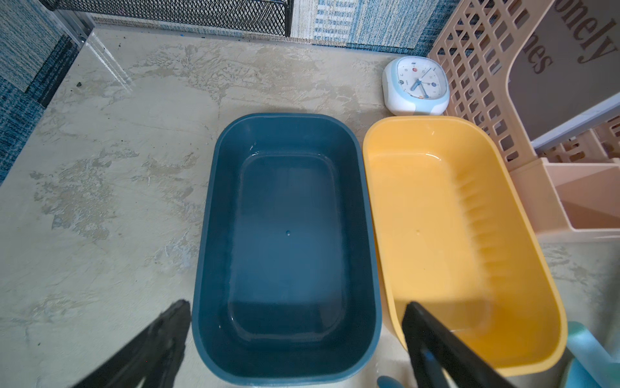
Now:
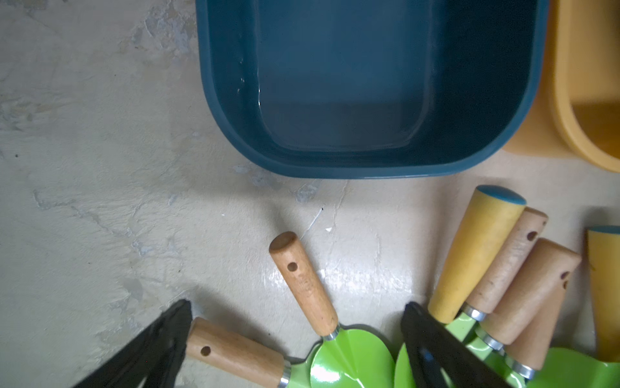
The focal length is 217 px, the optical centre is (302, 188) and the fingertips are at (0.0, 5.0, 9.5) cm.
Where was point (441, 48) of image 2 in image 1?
[347, 270]
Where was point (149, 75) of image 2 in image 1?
[159, 281]
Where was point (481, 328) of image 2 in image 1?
out of view
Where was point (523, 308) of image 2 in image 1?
out of view
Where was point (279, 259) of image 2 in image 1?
out of view
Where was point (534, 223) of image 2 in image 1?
out of view
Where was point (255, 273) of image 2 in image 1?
out of view
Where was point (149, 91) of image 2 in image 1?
[156, 292]
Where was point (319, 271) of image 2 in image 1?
out of view
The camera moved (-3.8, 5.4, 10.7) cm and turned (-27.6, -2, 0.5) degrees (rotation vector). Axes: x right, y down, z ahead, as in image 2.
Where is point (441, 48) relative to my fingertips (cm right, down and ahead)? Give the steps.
Same point in image 1: (347, 270)
Lens distortion: small, but non-square pixels can throw off triangulation
Estimated depth ≈ 15.5 cm
Right of the camera ≈ 10.0 cm
Down from the camera ≈ -9.4 cm
Offset = (right, down, depth) - fingertips = (10.0, -9.4, 15.5) - (0.0, 5.0, 9.5) = (10.0, -14.4, 6.0) cm
Between the fingers? no
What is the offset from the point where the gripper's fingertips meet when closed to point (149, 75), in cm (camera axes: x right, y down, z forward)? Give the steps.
Same point in image 1: (159, 281)
Lens distortion: small, but non-square pixels can throw off triangulation
Estimated depth ≈ 16.6 cm
Right of the camera ≈ -11.7 cm
Down from the camera ≈ -8.1 cm
Offset = (right, down, depth) - fingertips = (-11.7, -8.1, 16.6) - (0.0, 5.0, 9.5) = (-11.7, -13.1, 7.1) cm
Between the fingers? no
